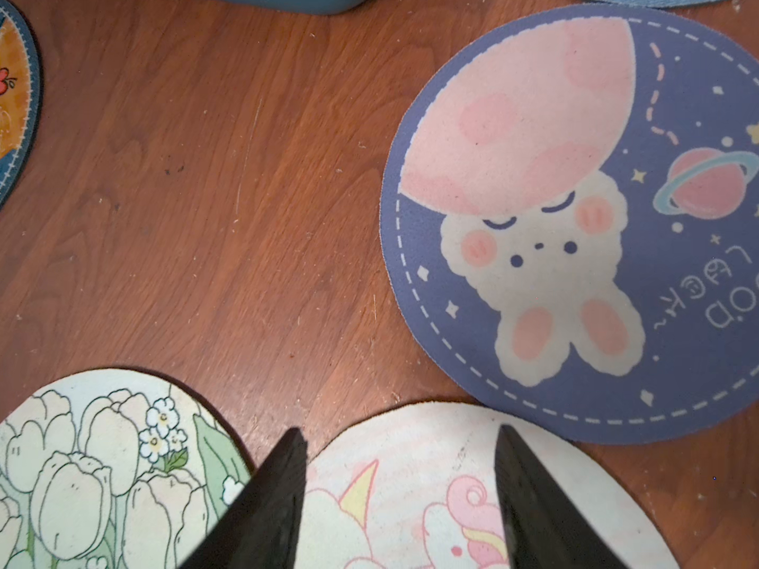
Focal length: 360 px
quick one: wrist camera frame, up or down for the fingers to point at the tulip coaster seen at (76,472)
A. down
B. up
A. down

Find the gripper displacement, left-right and up-down in the camera view, that aligns it with the unicorn coaster seen at (460,517).
A. right 2.2 cm, up 6.8 cm
B. left 2.2 cm, down 6.8 cm
C. left 2.2 cm, up 6.8 cm
D. right 2.2 cm, down 6.8 cm
D. right 2.2 cm, down 6.8 cm

what's the forward distance to the unicorn coaster seen at (460,517) from the fingertips along the tool axis
2.1 cm

Looking at this photo, what's the depth of the tulip coaster seen at (76,472)?
A. 8.1 cm
B. 3.8 cm
C. 17.4 cm
D. 37.1 cm
C. 17.4 cm

How far is the tulip coaster seen at (76,472) laterally from where the fingertips are?
A. left 16.0 cm
B. right 16.0 cm
A. left 16.0 cm

